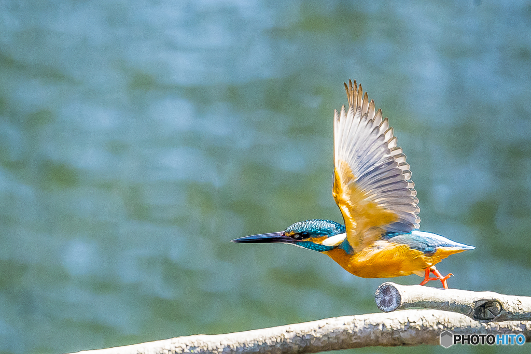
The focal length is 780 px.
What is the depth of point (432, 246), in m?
0.54
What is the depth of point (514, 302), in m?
0.53
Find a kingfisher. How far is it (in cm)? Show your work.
Position in the image: (370, 203)
Opposite edges: (345, 84), (389, 275)
Size in the image = sqrt((389 - 345)**2 + (275 - 84)**2) = 196 px
Real size ~ 13.6 cm
Depth = focal length * real size / size in the image = 780 * 13.6 / 196 = 54.1 cm
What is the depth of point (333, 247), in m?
0.54
